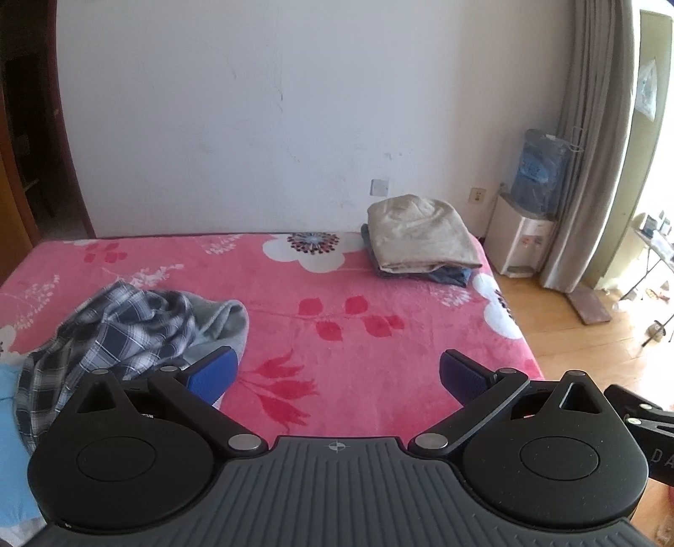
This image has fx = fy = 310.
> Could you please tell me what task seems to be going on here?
The robot seems to be folding or tidying clothes on a bed.
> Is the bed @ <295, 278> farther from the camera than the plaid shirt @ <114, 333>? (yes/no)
yes
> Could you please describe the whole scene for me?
A black gripper is in the foreground, facing a pink floral surface with crumpled fabric on the left and a folded stack of cloth near the back. Behind it is a pale wall, and on the right there is a water dispenser beside a grey curtain on a wood-toned floor.
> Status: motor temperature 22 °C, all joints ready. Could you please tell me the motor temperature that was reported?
22 °C
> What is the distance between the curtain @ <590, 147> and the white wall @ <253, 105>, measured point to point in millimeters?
A straight line from the curtain @ <590, 147> to the white wall @ <253, 105> would be 1506 millimeters long.
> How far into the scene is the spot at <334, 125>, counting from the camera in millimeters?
The spot at <334, 125> has a depth from the camera of 1249 millimeters.
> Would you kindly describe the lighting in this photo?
Bright daylight comes in from the right, while the doorway on the left is dark.
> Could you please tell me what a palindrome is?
A palindrome is a word or phrase that reads the same forwards and backwards, such as "level".
